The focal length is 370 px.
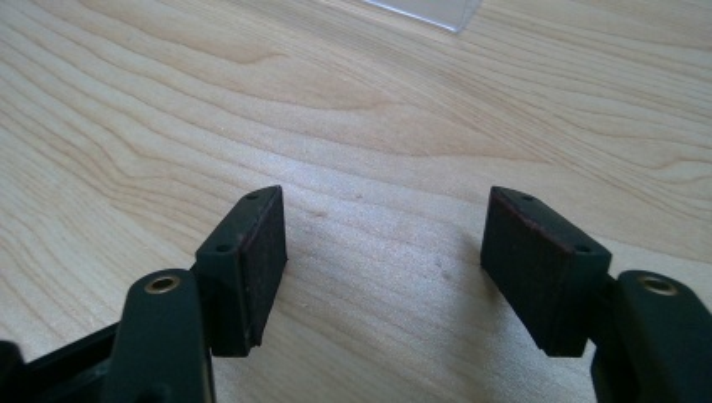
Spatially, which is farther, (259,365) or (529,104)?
(529,104)

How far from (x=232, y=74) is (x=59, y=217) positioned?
0.255 feet

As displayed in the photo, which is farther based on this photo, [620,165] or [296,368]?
[620,165]

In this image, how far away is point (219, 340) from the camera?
6.7 centimetres

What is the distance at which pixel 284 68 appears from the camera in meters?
0.147

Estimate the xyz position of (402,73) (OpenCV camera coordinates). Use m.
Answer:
(0.019, -0.051, 0.145)

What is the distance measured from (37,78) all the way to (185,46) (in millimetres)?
58

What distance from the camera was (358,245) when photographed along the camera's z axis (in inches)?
4.37

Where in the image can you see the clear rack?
[429, 10]

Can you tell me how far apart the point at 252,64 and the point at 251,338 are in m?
0.116

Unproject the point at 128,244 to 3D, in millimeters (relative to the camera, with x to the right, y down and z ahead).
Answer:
(-70, 13, 111)

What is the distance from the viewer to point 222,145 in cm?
12.9

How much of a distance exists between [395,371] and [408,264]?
3.0 centimetres

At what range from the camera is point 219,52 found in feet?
0.495

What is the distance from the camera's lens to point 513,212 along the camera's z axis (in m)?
0.082

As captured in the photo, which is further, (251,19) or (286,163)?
(251,19)

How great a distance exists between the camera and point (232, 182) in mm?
122

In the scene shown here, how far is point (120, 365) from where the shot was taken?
4.7cm
